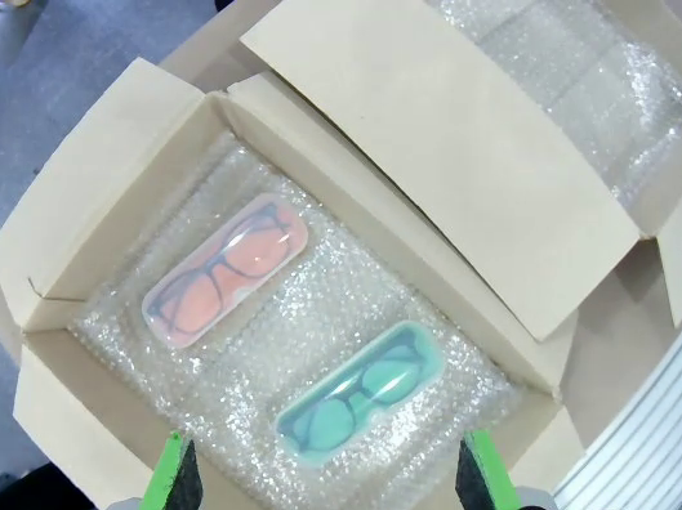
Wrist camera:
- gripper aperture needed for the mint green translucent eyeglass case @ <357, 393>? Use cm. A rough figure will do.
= 5
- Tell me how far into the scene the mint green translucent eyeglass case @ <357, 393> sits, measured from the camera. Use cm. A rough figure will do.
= 38
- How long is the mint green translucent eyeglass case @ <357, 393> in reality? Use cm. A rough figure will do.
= 15
